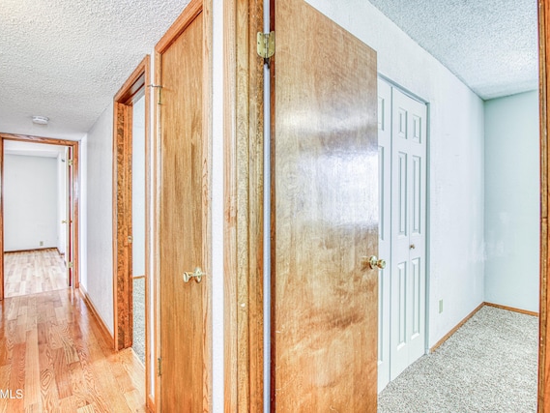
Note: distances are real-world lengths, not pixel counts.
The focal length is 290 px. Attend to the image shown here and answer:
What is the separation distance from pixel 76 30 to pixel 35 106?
5.18 feet

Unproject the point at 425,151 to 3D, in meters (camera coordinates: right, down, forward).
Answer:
(1.07, -0.39, 2.12)

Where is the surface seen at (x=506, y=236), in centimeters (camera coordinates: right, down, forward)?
(122, 16, 159)

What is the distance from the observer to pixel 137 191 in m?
4.44

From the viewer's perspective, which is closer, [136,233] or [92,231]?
[92,231]

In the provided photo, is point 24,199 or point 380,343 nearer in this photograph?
point 380,343

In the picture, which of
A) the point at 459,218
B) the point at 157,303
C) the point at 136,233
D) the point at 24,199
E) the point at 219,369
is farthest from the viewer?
the point at 24,199

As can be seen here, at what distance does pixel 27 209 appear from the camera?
649 centimetres

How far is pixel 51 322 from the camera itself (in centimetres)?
282

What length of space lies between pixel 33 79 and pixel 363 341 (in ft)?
8.59

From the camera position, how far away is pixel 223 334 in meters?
0.95

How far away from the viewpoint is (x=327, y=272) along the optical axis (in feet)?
3.55

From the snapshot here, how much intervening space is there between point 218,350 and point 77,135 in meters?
3.79

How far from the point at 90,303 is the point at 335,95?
3.47 m

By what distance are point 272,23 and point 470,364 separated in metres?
2.37

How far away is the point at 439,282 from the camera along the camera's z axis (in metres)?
2.21

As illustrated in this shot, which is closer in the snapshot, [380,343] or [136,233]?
[380,343]

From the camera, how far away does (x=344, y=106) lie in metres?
1.16

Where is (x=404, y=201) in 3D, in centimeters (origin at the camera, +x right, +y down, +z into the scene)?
(86, -3, 197)

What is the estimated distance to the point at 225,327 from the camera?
3.05ft

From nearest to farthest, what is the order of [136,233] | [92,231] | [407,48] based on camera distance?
[407,48]
[92,231]
[136,233]

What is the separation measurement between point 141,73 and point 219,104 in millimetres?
1179

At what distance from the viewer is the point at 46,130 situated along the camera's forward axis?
10.9 ft
